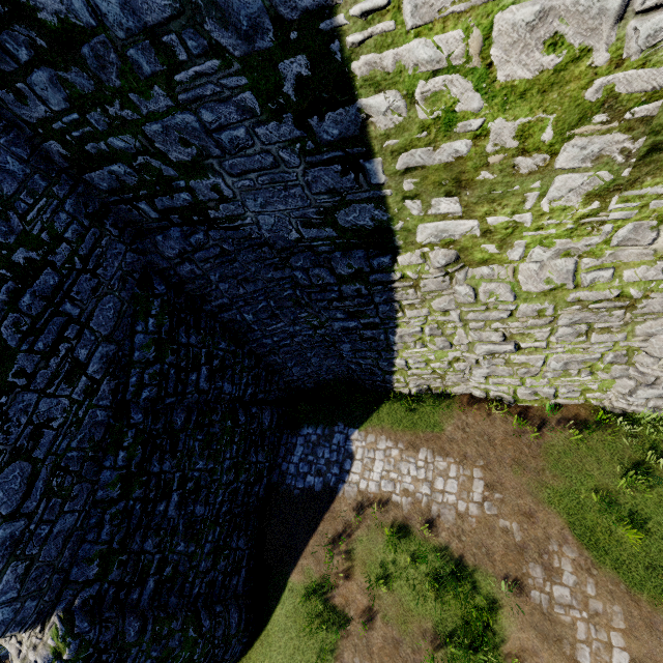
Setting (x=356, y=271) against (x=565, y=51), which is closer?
(x=565, y=51)

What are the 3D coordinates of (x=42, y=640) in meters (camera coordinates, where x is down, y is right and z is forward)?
(5.86, -5.47, 6.29)

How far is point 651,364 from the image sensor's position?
279 inches

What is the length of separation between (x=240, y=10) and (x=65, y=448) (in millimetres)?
7858

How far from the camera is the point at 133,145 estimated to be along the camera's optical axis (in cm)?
560

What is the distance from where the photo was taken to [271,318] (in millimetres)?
9320

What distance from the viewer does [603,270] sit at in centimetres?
575

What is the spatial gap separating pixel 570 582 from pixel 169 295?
11634mm

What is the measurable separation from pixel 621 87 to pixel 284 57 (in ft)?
12.2

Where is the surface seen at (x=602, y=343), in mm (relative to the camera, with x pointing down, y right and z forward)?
(256, 5813, 7113)

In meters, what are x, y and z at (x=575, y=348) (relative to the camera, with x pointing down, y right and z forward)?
(0.38, 5.48, 7.44)

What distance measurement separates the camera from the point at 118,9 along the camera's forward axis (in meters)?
3.85

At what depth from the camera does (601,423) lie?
341 inches

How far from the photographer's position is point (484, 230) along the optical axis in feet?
18.6

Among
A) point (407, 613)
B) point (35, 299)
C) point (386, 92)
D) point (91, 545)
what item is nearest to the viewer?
point (386, 92)

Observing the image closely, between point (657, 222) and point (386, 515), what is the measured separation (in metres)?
8.81

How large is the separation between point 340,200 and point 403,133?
1.57 meters

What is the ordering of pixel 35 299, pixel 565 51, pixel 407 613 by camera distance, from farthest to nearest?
pixel 407 613 > pixel 35 299 > pixel 565 51

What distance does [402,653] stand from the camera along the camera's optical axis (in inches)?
326

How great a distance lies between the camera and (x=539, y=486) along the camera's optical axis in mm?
8508

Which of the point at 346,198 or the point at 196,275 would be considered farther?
the point at 196,275

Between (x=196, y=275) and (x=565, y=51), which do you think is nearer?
(x=565, y=51)

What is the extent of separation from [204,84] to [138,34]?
0.83m
